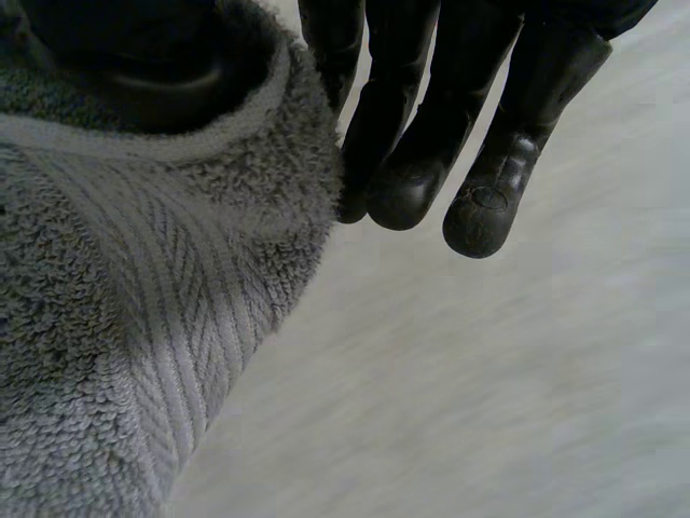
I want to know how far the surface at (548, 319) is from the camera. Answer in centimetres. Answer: 55.1 cm
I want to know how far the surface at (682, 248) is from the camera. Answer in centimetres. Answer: 54.7 cm
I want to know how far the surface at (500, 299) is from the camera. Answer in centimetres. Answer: 55.5 cm
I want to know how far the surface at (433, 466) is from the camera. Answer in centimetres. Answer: 54.3 cm
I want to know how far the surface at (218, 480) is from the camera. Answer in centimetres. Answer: 54.2 cm
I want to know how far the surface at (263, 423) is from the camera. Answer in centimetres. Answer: 54.9 cm
